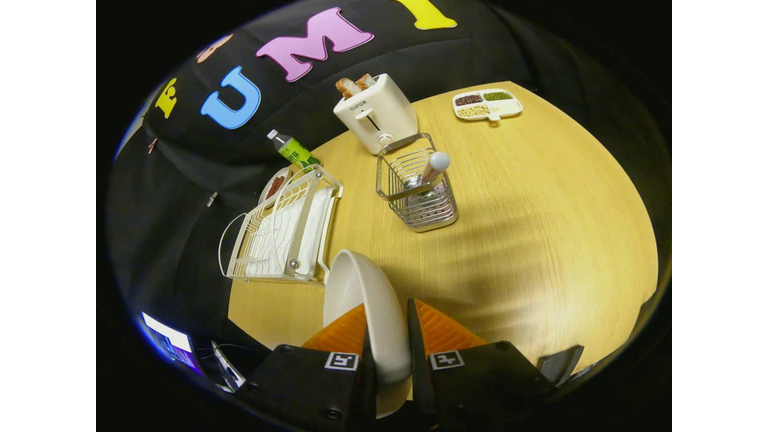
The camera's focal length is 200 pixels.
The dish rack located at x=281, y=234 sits 474 mm from the camera.
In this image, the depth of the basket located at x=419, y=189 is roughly 196 mm.
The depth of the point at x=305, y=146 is 748 mm.
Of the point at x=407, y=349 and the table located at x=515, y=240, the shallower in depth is the point at x=407, y=349.
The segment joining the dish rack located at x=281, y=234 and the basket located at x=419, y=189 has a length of 426 mm.
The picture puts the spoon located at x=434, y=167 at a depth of 142 mm.
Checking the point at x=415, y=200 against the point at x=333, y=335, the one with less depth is the point at x=333, y=335.
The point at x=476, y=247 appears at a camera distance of 211 mm.
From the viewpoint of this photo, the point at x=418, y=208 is 233 mm away.
